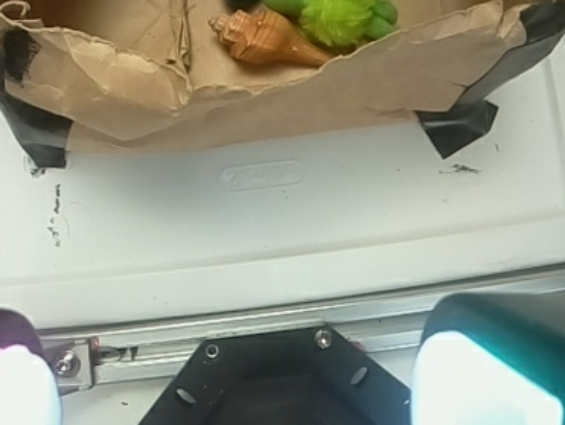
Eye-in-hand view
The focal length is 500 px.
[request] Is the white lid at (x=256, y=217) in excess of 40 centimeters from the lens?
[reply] No.
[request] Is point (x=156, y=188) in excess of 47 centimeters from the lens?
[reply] No.
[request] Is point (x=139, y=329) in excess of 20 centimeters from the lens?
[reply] Yes.
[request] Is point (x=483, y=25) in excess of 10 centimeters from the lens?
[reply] Yes.
